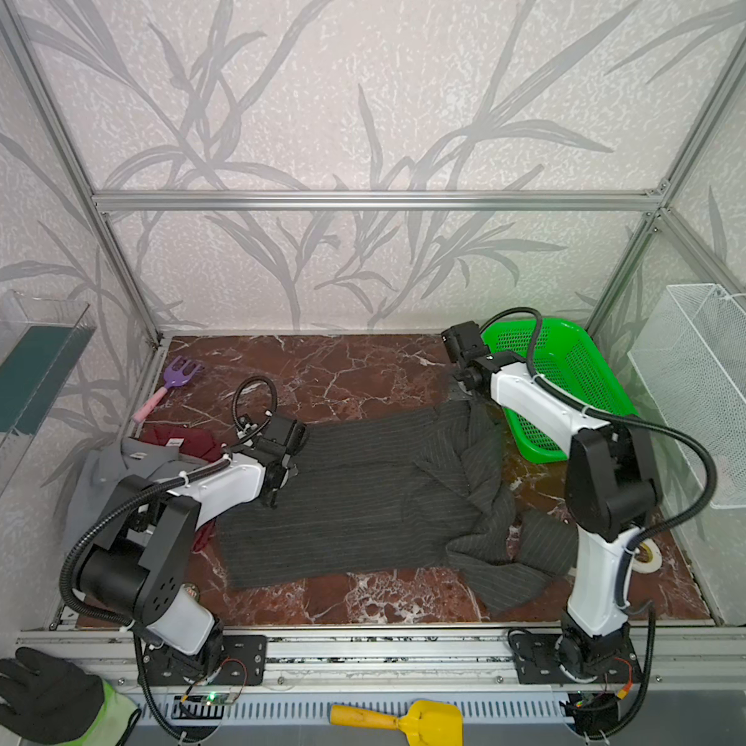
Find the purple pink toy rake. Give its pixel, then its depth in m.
(176, 376), 1.147 m
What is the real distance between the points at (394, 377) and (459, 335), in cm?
38.8
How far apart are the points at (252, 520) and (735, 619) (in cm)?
90.7
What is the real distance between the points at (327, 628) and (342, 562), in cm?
11.1
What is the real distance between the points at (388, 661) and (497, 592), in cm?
21.9
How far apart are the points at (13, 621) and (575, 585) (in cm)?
91.0
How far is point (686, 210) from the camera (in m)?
0.940
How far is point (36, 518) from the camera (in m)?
0.838
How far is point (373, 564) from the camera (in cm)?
86.4
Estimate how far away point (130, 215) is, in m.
1.018
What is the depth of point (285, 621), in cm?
79.9
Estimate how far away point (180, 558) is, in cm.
48.1
